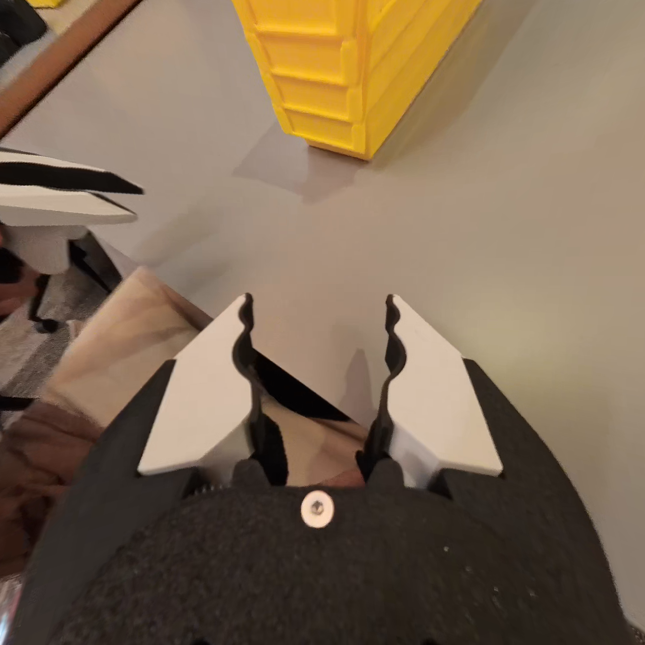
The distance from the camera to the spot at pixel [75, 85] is 0.490 meters.
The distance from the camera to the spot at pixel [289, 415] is 0.238 meters.
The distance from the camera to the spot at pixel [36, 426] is 0.278 meters.
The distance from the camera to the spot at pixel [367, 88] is 0.198 meters.
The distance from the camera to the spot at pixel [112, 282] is 1.220 meters.
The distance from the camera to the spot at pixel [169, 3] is 0.511 meters.
